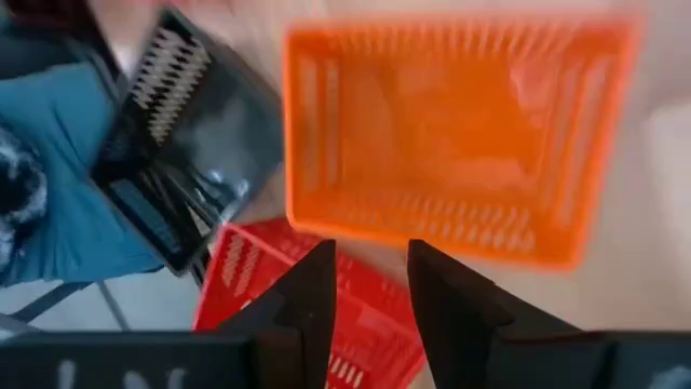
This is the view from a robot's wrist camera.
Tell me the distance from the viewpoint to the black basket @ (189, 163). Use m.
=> 0.283 m from the camera.
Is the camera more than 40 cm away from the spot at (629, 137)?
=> No.
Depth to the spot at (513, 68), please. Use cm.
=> About 18.7 cm from the camera.
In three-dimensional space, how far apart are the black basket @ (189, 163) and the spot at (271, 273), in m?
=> approx 0.112 m
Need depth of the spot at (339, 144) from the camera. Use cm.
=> 23.3 cm or so.
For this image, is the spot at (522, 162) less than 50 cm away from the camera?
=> Yes.
